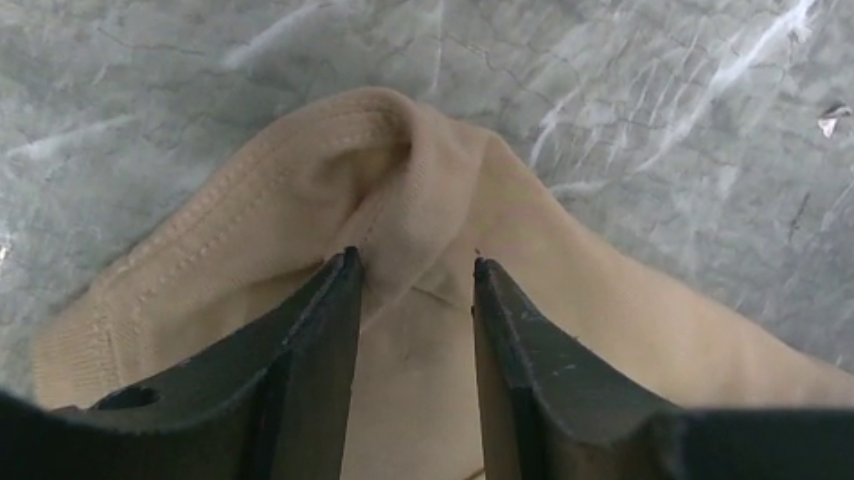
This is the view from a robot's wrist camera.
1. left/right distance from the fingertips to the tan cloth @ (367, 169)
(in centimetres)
left by 1.1
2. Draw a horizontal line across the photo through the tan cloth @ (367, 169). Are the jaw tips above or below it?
Below
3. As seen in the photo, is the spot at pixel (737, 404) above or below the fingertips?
Below
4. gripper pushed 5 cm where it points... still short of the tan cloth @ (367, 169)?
No
